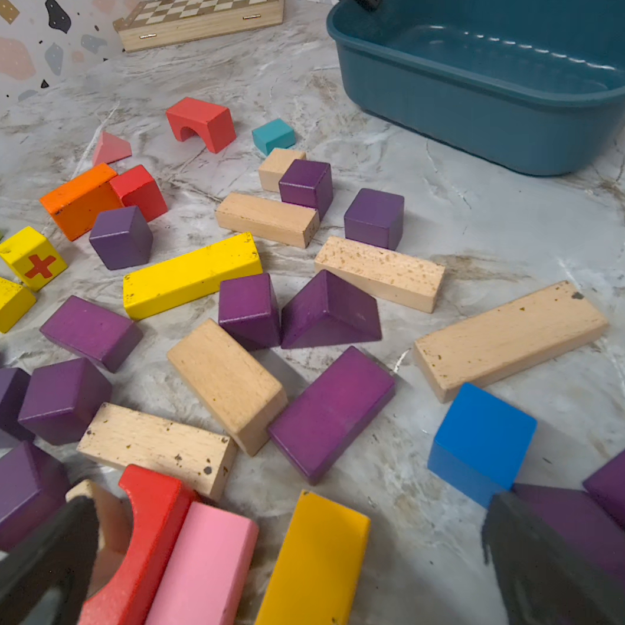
Along the approach axis, how far is the blue cube @ (484,435) ahead of the jaws (millimeters)?

Around 52 mm

Horizontal alignment with the light blue block @ (275,135) requires moving which way, left or right?

Left

From the fingertips, how would one move along the gripper's axes to arrive at the pink bar @ (193,609) (millimeters)?

Left 37 mm, down 73 mm, forward 17 mm

Can you confirm the blue cube @ (484,435) lies to the right of the end effector?

Yes

Question for the scene: gripper goes 600 mm ahead in its facing direction — is the light blue block @ (275,135) still beyond it?

No

